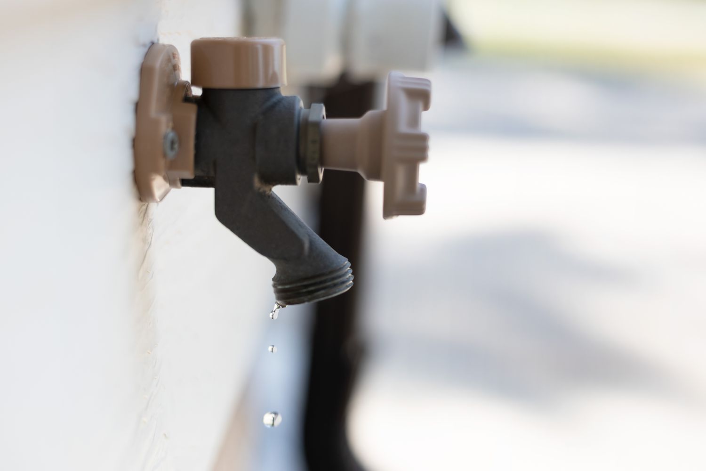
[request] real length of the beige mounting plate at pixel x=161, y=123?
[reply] The actual length of the beige mounting plate at pixel x=161, y=123 is close to 5 cm.
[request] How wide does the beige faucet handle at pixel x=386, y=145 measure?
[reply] Width-wise, the beige faucet handle at pixel x=386, y=145 comes in at 5 cm.
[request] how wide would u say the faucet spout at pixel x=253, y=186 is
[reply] Width-wise, the faucet spout at pixel x=253, y=186 comes in at 3 cm.
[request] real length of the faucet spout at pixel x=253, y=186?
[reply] The longest measurement of the faucet spout at pixel x=253, y=186 is around 8 cm.
